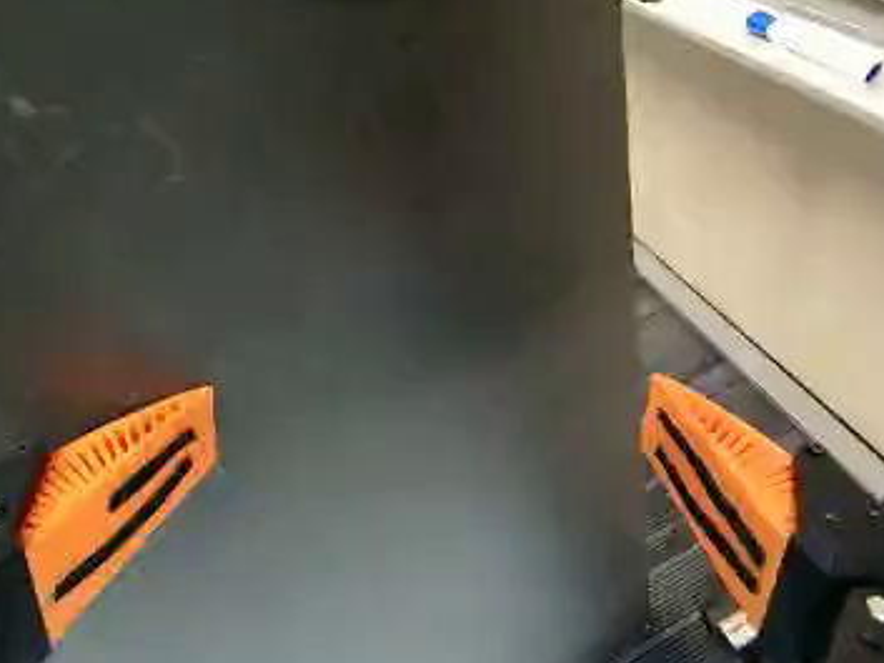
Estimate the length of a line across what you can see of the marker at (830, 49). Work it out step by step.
Actual span ≈ 11.8 cm
Edge pixels: (749, 13), (880, 71)
Span in the image = √((880 - 749)² + (71 - 13)²) = 143 px
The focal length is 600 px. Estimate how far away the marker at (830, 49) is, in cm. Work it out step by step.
Distance from the camera = focal length × actual span / span in the image = 600 × 11.8 / 143 = 49.5 cm
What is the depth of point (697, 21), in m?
0.572
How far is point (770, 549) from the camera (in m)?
0.120
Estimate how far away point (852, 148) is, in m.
0.688
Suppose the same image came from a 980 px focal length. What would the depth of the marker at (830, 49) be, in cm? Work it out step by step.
Distance from the camera = focal length × actual span / span in the image = 980 × 11.8 / 143 = 80.9 cm
